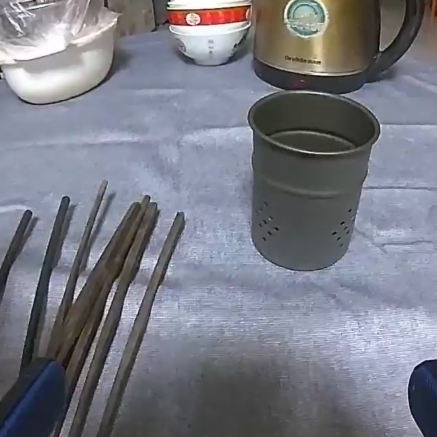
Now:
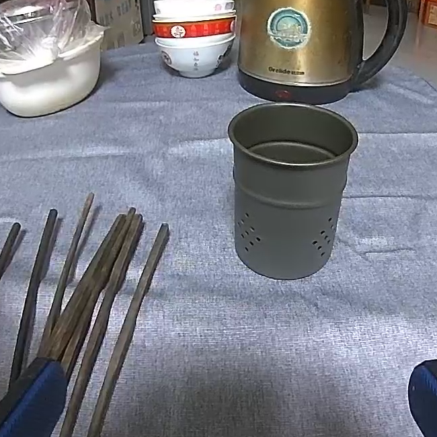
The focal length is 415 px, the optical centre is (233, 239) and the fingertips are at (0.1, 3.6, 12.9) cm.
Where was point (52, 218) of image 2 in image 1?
[64, 205]
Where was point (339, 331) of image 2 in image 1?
[358, 324]
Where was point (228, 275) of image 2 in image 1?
[244, 266]
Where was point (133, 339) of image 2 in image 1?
[147, 329]
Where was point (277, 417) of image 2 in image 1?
[294, 411]
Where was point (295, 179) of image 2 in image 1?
[316, 167]
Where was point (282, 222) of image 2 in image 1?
[301, 212]
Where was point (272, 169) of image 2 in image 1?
[293, 157]
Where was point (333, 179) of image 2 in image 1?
[354, 169]
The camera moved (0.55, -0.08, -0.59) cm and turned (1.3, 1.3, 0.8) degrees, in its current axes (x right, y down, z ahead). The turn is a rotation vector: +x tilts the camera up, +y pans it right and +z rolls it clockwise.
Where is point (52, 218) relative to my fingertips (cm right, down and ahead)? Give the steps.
Same point in image 1: (64, 205)
Lens distortion: too large to triangulate
Depth by eye ≈ 33.7 cm
Right of the camera ≈ -15.9 cm
Down from the camera ≈ -1.9 cm
Offset = (right, down, depth) − fingertips = (-15.9, -1.9, 33.7) − (0.1, 3.6, 12.9) = (-16.0, -5.5, 20.8) cm
If I closed now, would that point be between the fingertips? no
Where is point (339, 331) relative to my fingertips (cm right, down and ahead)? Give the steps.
Same point in image 1: (358, 324)
Lens distortion: small
Without the rotation = (358, 324) rotated by (-1.3, -1.3, -0.8) degrees = (350, 332)
Disparity in x = 350 − 339 = 11 px
Pixels from centre = 350 − 233 = 117 px
Depth = (focal length × move right − pixels from centre × move ahead) ÷ disparity = (415 × 0.55 − 117 × (-0.59)) ÷ 11 = (228.25 − (-69.03)) ÷ 11 = 297.28 ÷ 11 = 27.0 cm
Right of the camera ≈ 7.2 cm
Down from the camera ≈ 6.2 cm
Offset = (right, down, depth) − fingertips = (7.2, 6.2, 27.0) − (0.1, 3.6, 12.9) = (7.1, 2.6, 14.1) cm
If I closed now, would that point be between the fingertips? no
